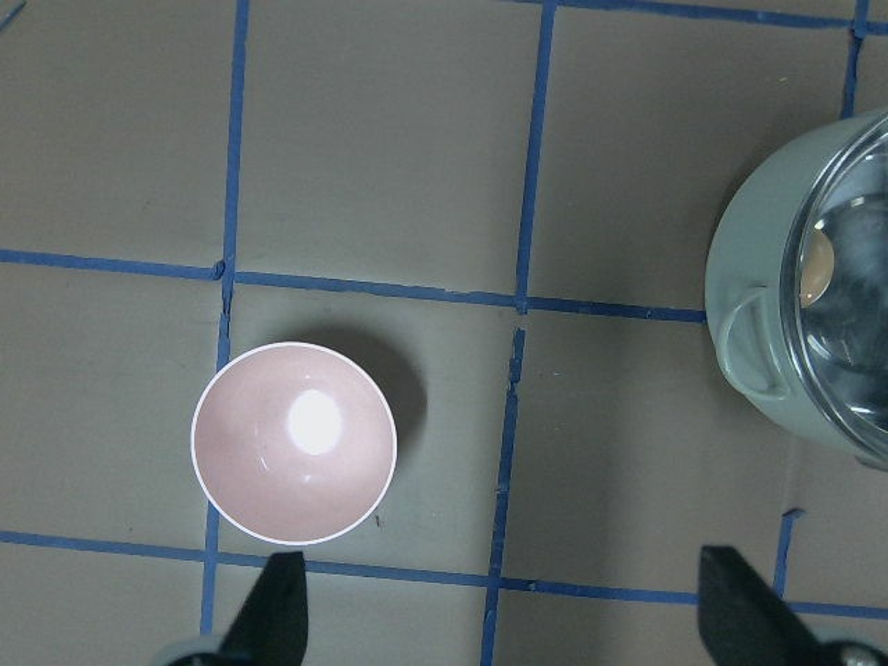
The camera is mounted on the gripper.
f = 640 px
In the gripper frame, the vertical correction needed to align with the lid is 4.8 cm up.
To bring the tool in line with the pink bowl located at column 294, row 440, nudge it left.
Only counting the approach direction, the lid is forward of the fingertip plane by 32.6 cm.
The forward offset of the pink bowl from the gripper's fingertips along the gripper's axis is 35.9 cm.
